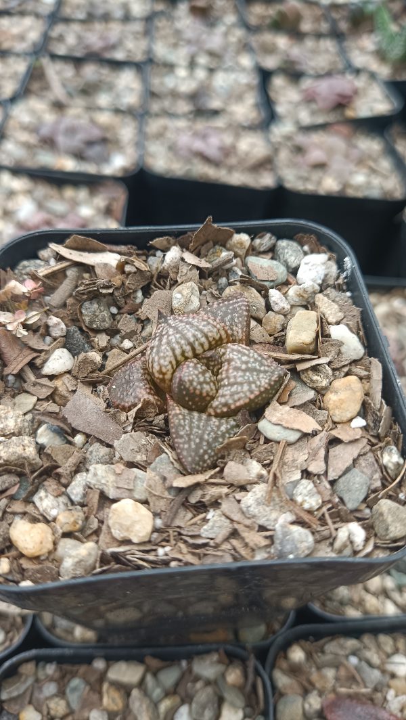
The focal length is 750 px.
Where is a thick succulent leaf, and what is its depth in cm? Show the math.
Pixel: (181, 344)
Opposite edges: (147, 368), (217, 319)
Size in the image = sqrt((217 - 147)**2 + (368 - 319)**2) = 85 px
Physical size ~ 1.7 cm
Depth = focal length * physical size / size in the image = 750 * 1.7 / 85 = 15.0 cm
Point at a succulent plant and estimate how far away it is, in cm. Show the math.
Pixel: (200, 378)
Opposite edges: (170, 431), (249, 310)
Size in the image = sqrt((249 - 170)**2 + (431 - 310)**2) = 145 px
Physical size ~ 2.9 cm
Depth = focal length * physical size / size in the image = 750 * 2.9 / 145 = 15.0 cm
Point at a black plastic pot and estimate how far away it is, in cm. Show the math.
Pixel: (164, 641)
Opposite edges: (38, 634), (293, 626)
Size in the image = sqrt((293 - 38)**2 + (634 - 626)**2) = 255 px
Physical size ~ 6.1 cm
Depth = focal length * physical size / size in the image = 750 * 6.1 / 255 = 17.9 cm
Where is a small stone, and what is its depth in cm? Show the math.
Pixel: (344, 398)
Opposite edges: (335, 422), (352, 375)
Size in the image = sqrt((352 - 335)**2 + (422 - 375)**2) = 50 px
Physical size ~ 1.0 cm
Depth = focal length * physical size / size in the image = 750 * 1.0 / 50 = 15.0 cm
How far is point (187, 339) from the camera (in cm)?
15.3
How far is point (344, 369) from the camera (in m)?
0.157
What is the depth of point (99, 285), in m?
0.163
